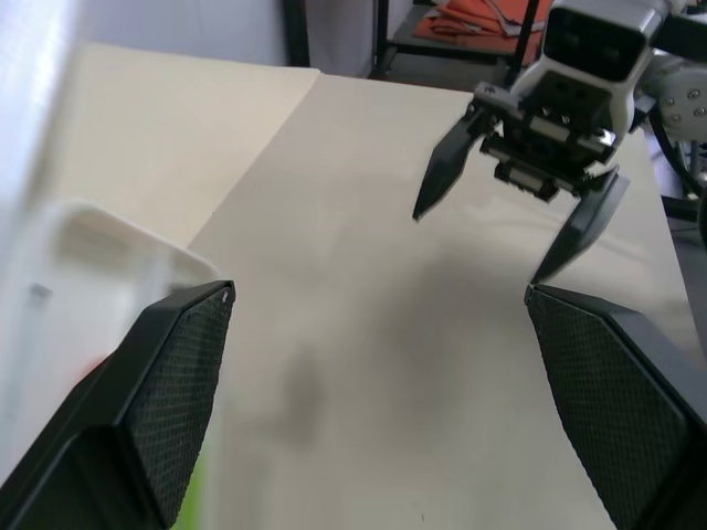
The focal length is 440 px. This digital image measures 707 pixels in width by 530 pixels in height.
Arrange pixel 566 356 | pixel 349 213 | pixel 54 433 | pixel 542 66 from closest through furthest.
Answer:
pixel 54 433 → pixel 566 356 → pixel 542 66 → pixel 349 213

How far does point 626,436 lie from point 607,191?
0.606ft

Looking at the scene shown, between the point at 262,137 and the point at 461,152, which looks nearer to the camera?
the point at 461,152

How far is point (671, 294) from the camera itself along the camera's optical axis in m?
0.325

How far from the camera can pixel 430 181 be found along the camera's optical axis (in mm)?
236

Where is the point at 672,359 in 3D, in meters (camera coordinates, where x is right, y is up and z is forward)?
(0.048, -0.014, 0.065)

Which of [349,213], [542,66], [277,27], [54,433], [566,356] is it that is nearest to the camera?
[54,433]

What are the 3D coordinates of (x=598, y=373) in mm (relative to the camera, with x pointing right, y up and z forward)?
(42, -18, 74)

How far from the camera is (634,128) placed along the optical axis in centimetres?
24.1

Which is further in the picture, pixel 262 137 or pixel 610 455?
pixel 262 137

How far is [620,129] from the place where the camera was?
22.1 centimetres

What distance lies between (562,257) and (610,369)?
5.97 inches

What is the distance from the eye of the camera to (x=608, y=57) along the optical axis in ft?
0.624

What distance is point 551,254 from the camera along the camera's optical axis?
0.212 metres

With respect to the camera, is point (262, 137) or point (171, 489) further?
point (262, 137)

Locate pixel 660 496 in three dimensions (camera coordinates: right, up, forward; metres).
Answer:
(0.043, -0.032, 0.061)

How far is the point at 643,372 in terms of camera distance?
2.51 inches

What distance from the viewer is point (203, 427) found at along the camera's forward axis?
82 mm

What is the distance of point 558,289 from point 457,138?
160 mm

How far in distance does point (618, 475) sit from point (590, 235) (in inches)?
6.48

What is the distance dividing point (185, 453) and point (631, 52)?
8.75 inches

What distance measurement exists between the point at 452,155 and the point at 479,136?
0.080ft

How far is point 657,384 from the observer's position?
0.204 ft
